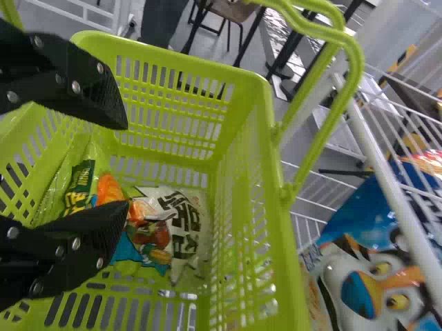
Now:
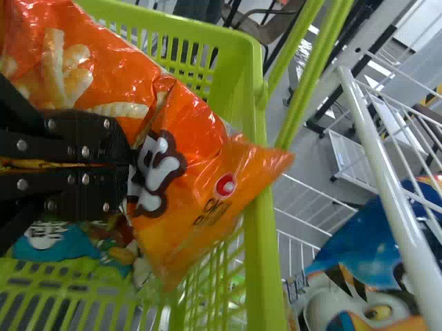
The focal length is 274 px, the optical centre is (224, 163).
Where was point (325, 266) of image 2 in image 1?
[333, 237]
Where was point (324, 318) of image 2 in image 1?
[338, 279]
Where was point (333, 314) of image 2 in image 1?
[345, 274]
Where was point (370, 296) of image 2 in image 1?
[373, 257]
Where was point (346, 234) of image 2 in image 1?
[347, 209]
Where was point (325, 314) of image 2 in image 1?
[339, 275]
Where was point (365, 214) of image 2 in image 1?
[362, 192]
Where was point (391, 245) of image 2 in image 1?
[386, 215]
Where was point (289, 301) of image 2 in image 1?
[307, 270]
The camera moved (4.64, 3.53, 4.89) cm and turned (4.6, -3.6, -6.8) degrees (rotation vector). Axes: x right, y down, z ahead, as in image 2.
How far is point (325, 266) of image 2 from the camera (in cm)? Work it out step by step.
In image 1: (333, 237)
Lens distortion: small
Corrected for the turn = (333, 237) rotated by (-4.6, 3.6, 6.8) degrees = (345, 278)
Parallax in x = 345 − 325 = 20 px
Pixels from centre = 345 − 224 = 121 px
Depth = (focal length × move right − pixels from centre × move ahead) / parallax = (274 × 4.64 − 121 × 4.89) / 20 = (1271.36 − 591.69) / 20 = 679.67 / 20 = 34.0 cm
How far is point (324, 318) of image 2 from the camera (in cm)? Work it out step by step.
In image 1: (338, 279)
Lens distortion: small
Corrected for the turn = (338, 279) rotated by (-4.6, 3.6, 6.8) degrees = (347, 325)
Parallax in x = 347 − 324 = 23 px
Pixels from centre = 347 − 224 = 123 px
Depth = (focal length × move right − pixels from centre × move ahead) / parallax = (274 × 4.64 − 123 × 4.89) / 23 = (1271.36 − 601.47) / 23 = 669.89 / 23 = 29.1 cm
